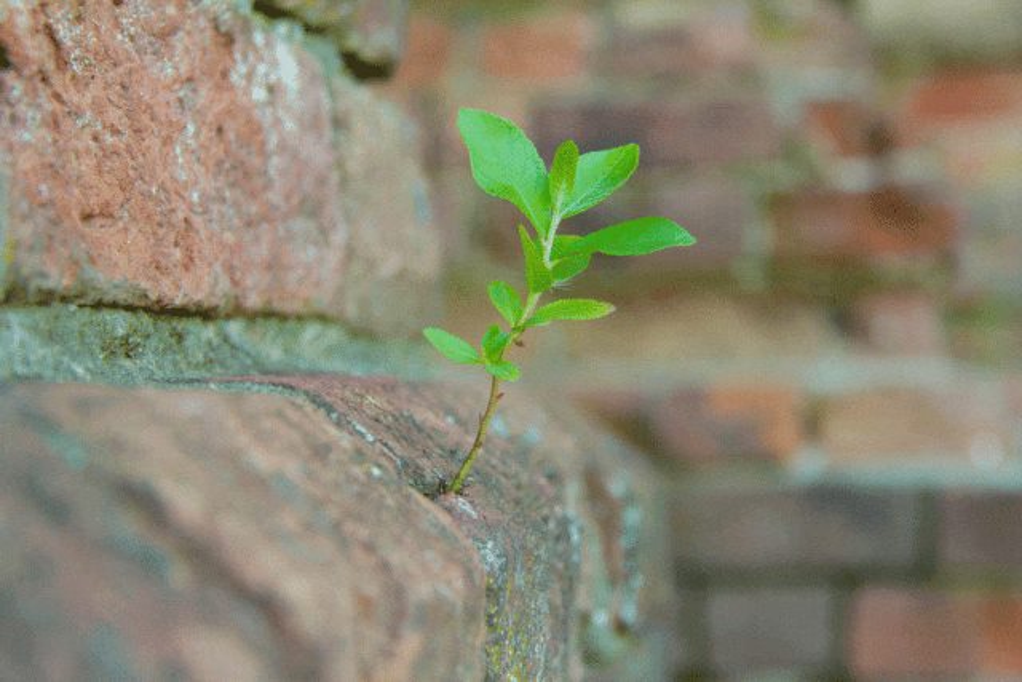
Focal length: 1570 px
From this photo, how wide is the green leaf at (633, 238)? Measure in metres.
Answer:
0.010 m.
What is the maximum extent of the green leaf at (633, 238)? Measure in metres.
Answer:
0.038 m.
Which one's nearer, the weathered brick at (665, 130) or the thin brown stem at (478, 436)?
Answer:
The thin brown stem.
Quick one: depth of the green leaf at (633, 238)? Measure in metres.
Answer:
0.466 m.
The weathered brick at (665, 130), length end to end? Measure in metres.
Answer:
0.169 m.
